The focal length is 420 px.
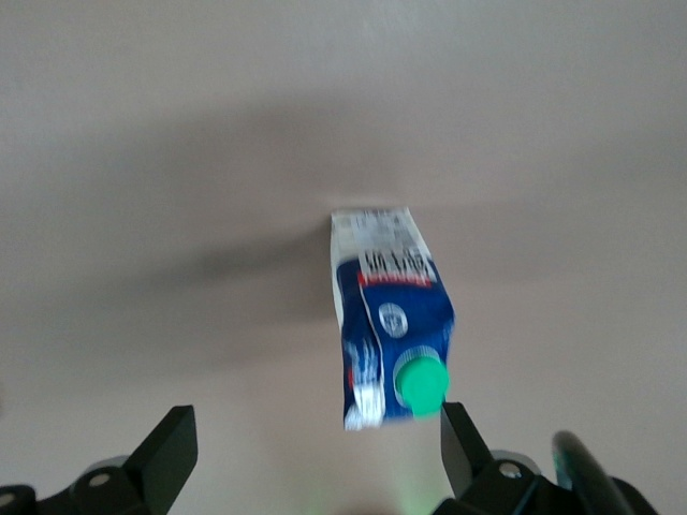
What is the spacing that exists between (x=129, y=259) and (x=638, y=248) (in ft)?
1.728

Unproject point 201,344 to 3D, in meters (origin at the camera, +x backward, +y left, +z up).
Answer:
(-0.459, 0.160, -0.095)

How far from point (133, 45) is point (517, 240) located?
39.3 cm

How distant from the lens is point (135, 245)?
0.406 metres

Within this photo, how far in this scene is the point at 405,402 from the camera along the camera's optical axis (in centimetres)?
24.1

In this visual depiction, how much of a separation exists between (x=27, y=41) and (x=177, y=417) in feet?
1.173

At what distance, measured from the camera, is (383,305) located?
0.250 metres

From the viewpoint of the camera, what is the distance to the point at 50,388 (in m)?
0.472

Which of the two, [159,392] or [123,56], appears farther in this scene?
[159,392]

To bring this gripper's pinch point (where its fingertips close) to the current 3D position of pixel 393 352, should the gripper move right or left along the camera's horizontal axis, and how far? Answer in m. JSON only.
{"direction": "right", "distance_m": 0.037}

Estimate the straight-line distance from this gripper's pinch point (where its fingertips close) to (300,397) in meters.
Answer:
0.353

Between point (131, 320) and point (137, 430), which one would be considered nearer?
point (131, 320)

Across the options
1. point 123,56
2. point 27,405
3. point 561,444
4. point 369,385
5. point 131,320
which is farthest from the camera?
point 27,405

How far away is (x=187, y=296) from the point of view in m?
0.433

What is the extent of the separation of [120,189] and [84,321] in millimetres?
158

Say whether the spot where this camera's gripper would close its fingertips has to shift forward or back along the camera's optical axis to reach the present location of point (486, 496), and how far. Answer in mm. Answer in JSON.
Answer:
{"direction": "back", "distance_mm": 70}

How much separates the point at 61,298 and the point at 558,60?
0.528 metres

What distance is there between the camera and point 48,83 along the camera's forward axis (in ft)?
1.124

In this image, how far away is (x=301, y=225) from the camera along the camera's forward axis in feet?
1.338

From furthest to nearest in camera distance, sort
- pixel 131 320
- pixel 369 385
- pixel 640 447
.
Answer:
pixel 640 447 > pixel 131 320 > pixel 369 385

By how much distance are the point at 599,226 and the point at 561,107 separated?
0.133 m

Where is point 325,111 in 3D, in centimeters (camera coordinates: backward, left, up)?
(-36.4, 1.8, 13.0)

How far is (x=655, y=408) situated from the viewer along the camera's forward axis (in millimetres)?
536

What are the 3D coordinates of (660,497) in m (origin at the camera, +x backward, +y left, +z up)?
(-0.615, -0.468, -0.355)

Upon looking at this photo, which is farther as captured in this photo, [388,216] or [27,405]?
[27,405]

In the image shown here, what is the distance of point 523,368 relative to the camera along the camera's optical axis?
0.497 meters

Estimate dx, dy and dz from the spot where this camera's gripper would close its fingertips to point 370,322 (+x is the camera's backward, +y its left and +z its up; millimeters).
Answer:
(-75, -25, 23)
